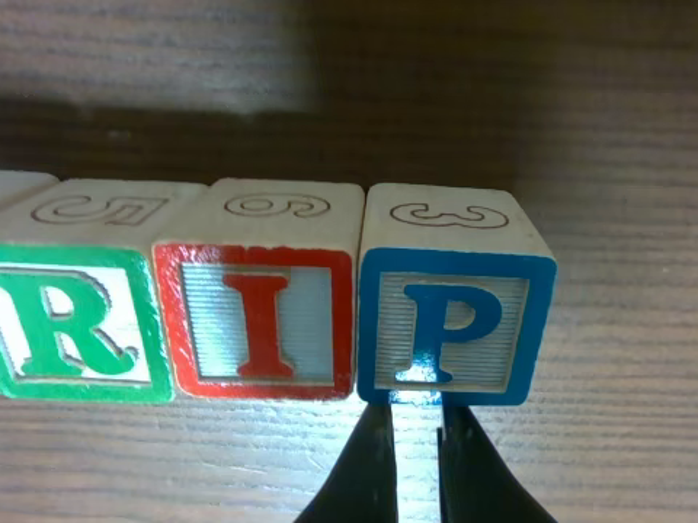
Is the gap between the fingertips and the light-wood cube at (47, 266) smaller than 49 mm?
no

